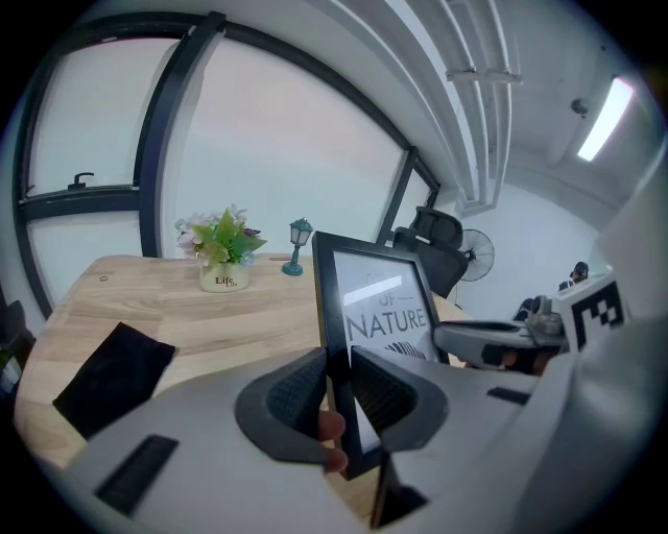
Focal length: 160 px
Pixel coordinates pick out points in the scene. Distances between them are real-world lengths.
point-to-point distance point <436, 313>–point <245, 168>	914 millimeters
point <436, 313> z-depth	163 millimeters
distance between point <381, 332> and point <332, 188>	1041 millimeters
point <245, 168> camera depth	628 millimeters
point <261, 195> z-depth	739 millimeters
depth reading for point <201, 311>	255 millimeters
depth at point <395, 281>	155 millimeters
estimated 3D distance, point <395, 281> to point <201, 311>	358 millimeters
